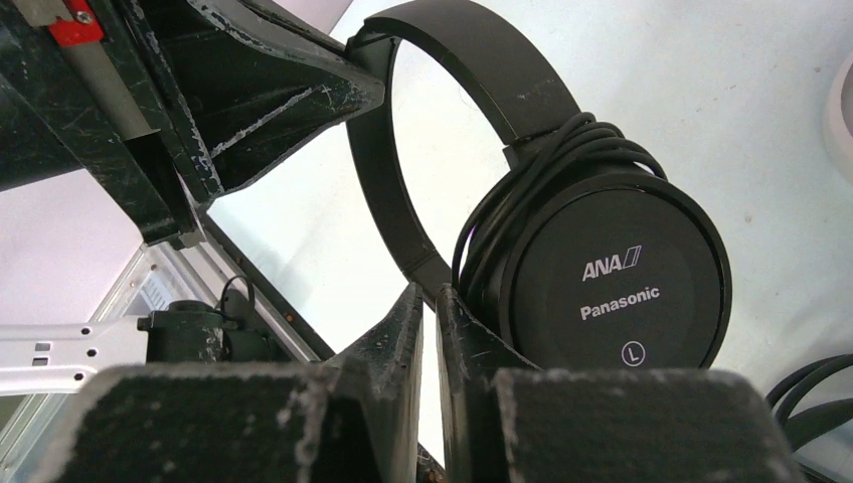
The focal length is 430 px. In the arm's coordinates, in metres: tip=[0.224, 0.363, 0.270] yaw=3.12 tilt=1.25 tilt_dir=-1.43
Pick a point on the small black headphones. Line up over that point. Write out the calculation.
Small black headphones: at (593, 277)
Going straight down, the gripper lands at: (562, 349)
Error right in the picture ~ 0.054 m
Error up in the picture ~ 0.000 m
Picture right, in the arm's axes = (cos(yaw), sin(yaw)) = (cos(3.12), sin(3.12)) = (-1.000, 0.022)
Picture up, in the arm's axes = (-sin(yaw), cos(yaw)) = (-0.022, -1.000)
Move = error right * picture right + error up * picture up = 0.054 * (-1.000, 0.022) + 0.000 * (-0.022, -1.000) = (-0.054, 0.001) m
New position = tip + move = (0.224, 0.363) + (-0.054, 0.001) = (0.170, 0.364) m
Length of the move = sqrt((-0.054)**2 + 0.001**2) = 0.054 m
Lined up already (within 0.02 m)? 0.054 >= 0.02, so no
